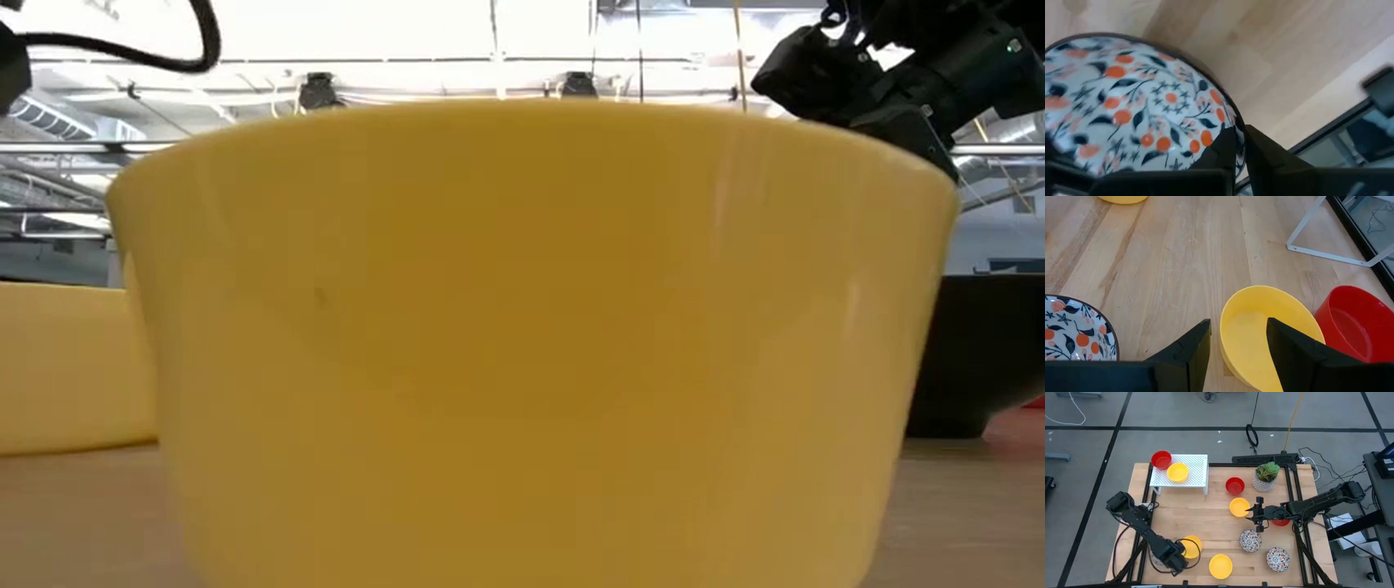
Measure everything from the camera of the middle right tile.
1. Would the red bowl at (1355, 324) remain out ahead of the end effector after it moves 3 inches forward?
yes
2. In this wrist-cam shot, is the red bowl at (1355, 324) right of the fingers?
yes
